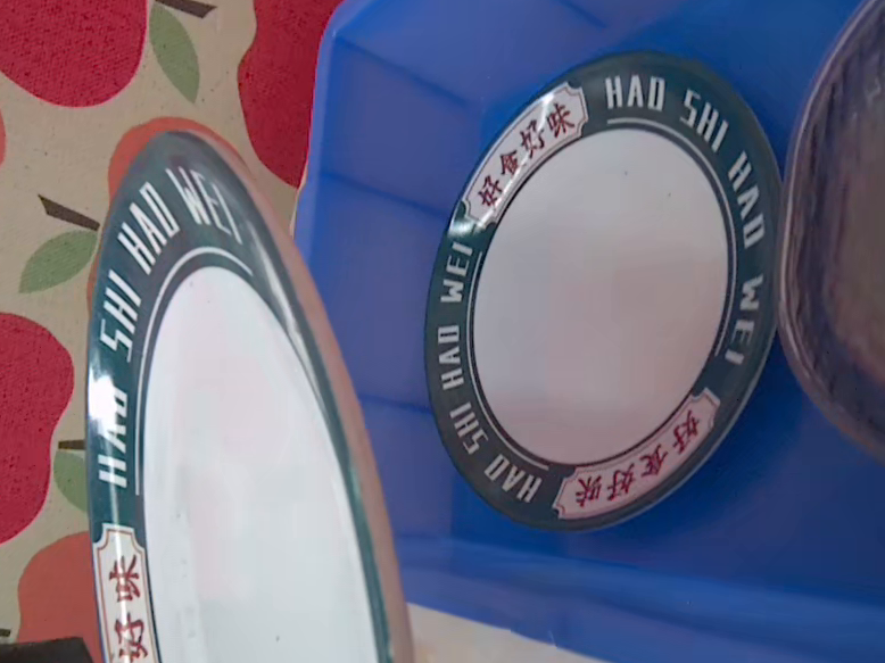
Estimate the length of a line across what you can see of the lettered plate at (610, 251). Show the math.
Actual span: about 17.5 cm
Edge pixels: (583, 528), (622, 55)
Span in pixels = sqrt((622 - 583)^2 + (528 - 55)^2) = 475 px
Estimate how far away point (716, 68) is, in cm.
29.1
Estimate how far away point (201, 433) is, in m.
0.17
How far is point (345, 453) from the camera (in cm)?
9.0
